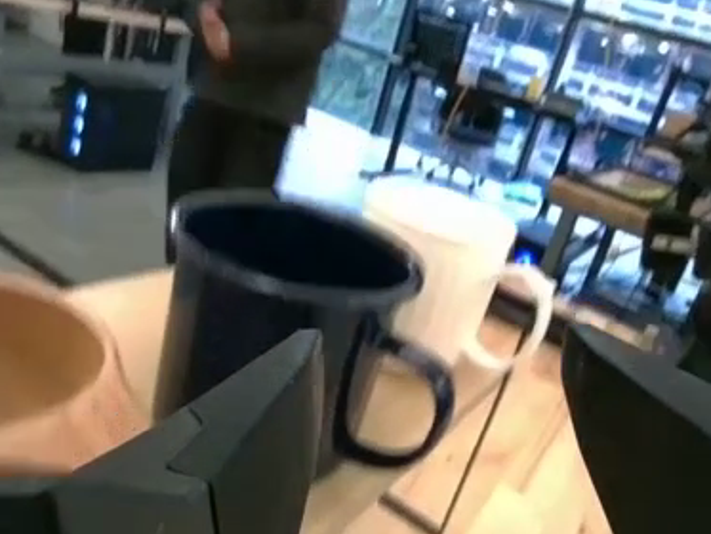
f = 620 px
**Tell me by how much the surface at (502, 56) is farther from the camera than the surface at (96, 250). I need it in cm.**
179.3 centimetres

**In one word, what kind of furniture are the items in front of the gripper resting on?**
Table

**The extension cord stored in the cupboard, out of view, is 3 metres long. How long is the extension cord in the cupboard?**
The extension cord is 3 metres long.

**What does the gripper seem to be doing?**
It seems to be reaching toward a mug, perhaps to pick it up.

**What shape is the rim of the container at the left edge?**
Round, like a circle

